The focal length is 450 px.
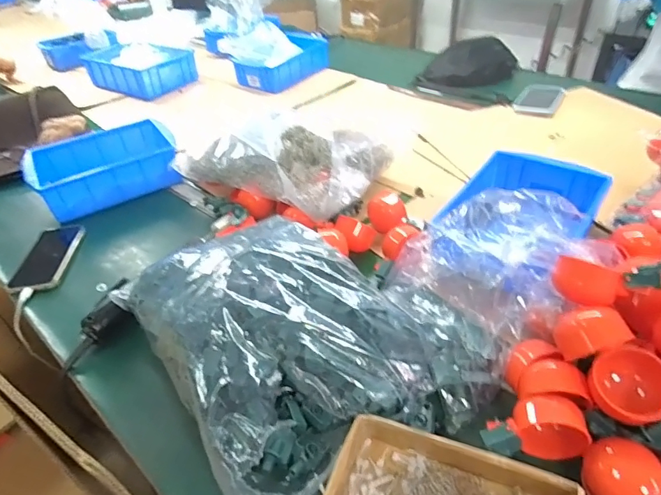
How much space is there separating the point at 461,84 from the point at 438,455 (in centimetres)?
93.4

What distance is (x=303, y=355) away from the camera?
18.07 inches

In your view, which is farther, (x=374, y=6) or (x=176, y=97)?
(x=374, y=6)

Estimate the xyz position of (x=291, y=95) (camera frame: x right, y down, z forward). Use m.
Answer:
(-0.107, -0.422, 1.236)

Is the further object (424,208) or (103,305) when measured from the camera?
(424,208)

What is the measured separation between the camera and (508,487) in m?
0.39

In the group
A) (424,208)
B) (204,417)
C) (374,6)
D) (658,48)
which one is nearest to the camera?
(204,417)

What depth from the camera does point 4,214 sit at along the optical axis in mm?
817

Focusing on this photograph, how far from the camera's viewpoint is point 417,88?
115.8 centimetres

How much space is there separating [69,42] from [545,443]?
1.80 meters

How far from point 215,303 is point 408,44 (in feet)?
8.03

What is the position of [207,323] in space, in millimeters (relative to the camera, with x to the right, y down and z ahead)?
(-125, 77, 452)

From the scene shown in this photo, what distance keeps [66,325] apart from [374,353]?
0.45 meters

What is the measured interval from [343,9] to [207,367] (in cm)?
261.7

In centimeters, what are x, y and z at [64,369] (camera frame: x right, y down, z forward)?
(-31.9, 14.6, 53.5)

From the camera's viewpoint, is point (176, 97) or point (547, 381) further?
point (176, 97)

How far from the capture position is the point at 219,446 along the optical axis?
1.239 ft

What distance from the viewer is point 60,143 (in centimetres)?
89.3

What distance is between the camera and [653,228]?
1.931ft

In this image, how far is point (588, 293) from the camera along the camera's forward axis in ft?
1.42

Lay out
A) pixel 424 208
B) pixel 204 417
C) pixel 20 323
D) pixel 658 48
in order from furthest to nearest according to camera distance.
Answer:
pixel 658 48 > pixel 424 208 > pixel 20 323 > pixel 204 417

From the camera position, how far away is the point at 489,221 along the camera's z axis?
1.560ft

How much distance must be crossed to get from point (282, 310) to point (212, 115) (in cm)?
92.2
